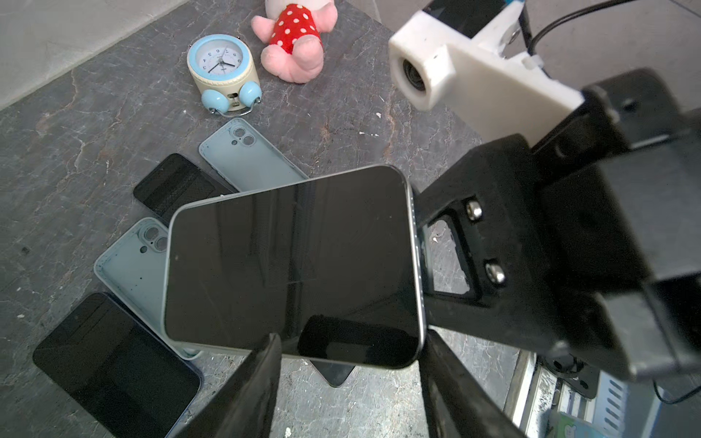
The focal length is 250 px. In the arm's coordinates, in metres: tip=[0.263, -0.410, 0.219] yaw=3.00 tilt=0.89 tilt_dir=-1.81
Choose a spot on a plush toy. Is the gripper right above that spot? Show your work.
Plush toy: pixel (294, 41)
Going straight down, the gripper lands at: (348, 349)
Gap right in the picture ≈ -0.060 m
Gap up in the picture ≈ 0.354 m
Picture right, in the arm's axes = (cos(yaw), sin(yaw)) = (cos(3.00), sin(3.00)) = (-0.990, 0.141)
Picture up, in the arm's axes = (-sin(yaw), cos(yaw)) = (-0.141, -0.990)
Move = gap right × picture right + gap up × picture up = -0.060 × (-0.990, 0.141) + 0.354 × (-0.141, -0.990) = (0.009, -0.359) m
Target = tip + move = (0.263, -0.410) + (0.009, -0.359) = (0.272, -0.769) m
Distance to move = √(0.009² + (-0.359)²) = 0.359 m
Lined up (within 0.02 m)? 0.359 ≥ 0.02, so no
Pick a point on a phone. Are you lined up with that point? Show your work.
Phone: pixel (292, 261)
Going straight down, the gripper lands at: (348, 349)
Gap right in the picture ≈ -0.023 m
Gap up in the picture ≈ 0.032 m
Picture right, in the arm's axes = (cos(yaw), sin(yaw)) = (cos(3.00), sin(3.00)) = (-0.990, 0.141)
Picture up, in the arm's axes = (-sin(yaw), cos(yaw)) = (-0.141, -0.990)
Move = gap right × picture right + gap up × picture up = -0.023 × (-0.990, 0.141) + 0.032 × (-0.141, -0.990) = (0.018, -0.035) m
Target = tip + move = (0.263, -0.410) + (0.018, -0.035) = (0.281, -0.445) m
Distance to move = √(0.018² + (-0.035)²) = 0.039 m
Lined up (within 0.02 m)? 0.039 ≥ 0.02, so no
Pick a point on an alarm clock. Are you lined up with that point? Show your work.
Alarm clock: pixel (221, 72)
Going straight down, the gripper lands at: (348, 349)
Gap right in the picture ≈ -0.150 m
Gap up in the picture ≈ 0.296 m
Picture right, in the arm's axes = (cos(yaw), sin(yaw)) = (cos(3.00), sin(3.00)) = (-0.990, 0.141)
Picture up, in the arm's axes = (-sin(yaw), cos(yaw)) = (-0.141, -0.990)
Move = gap right × picture right + gap up × picture up = -0.150 × (-0.990, 0.141) + 0.296 × (-0.141, -0.990) = (0.107, -0.314) m
Target = tip + move = (0.263, -0.410) + (0.107, -0.314) = (0.370, -0.724) m
Distance to move = √(0.107² + (-0.314)²) = 0.332 m
Lined up (within 0.02 m)? 0.332 ≥ 0.02, so no
